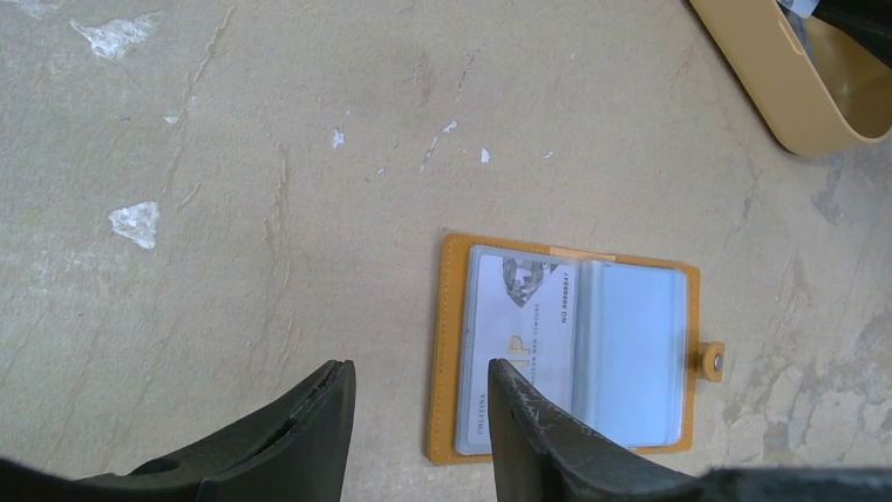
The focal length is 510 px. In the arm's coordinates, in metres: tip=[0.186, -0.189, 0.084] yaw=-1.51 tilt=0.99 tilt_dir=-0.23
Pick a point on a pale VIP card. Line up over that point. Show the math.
Pale VIP card: at (519, 327)
Going straight down, the gripper lands at: (357, 359)
Error right in the picture ≈ 0.074 m
Error up in the picture ≈ 0.014 m
Picture right, in the arm's axes = (cos(yaw), sin(yaw)) = (cos(-1.51), sin(-1.51)) = (0.061, -0.998)
Picture up, in the arm's axes = (-sin(yaw), cos(yaw)) = (0.998, 0.061)
Move = error right × picture right + error up × picture up = 0.074 × (0.061, -0.998) + 0.014 × (0.998, 0.061) = (0.018, -0.073) m
Target = tip + move = (0.186, -0.189) + (0.018, -0.073) = (0.204, -0.262) m
Distance to move = √(0.018² + (-0.073)²) = 0.075 m
Lined up to begin with (within 0.02 m)? 0.075 ≥ 0.02, so no
